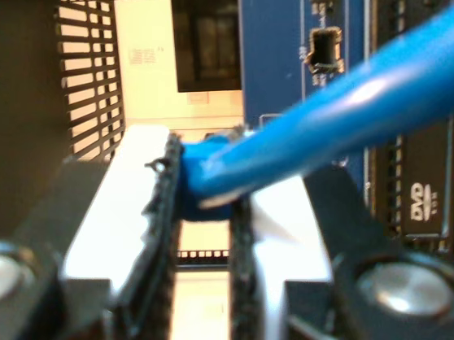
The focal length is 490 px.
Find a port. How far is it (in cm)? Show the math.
Position in the image: (323, 58)
Opposite edges: (322, 28), (325, 73)
Span in the image = sqrt((325 - 322)**2 + (73 - 28)**2) = 45 px
Real span ~ 1.6 cm
Distance = focal length * real span / span in the image = 490 * 1.6 / 45 = 17.4 cm
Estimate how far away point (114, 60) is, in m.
0.552
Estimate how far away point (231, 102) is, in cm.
269.9
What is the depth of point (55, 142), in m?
0.382
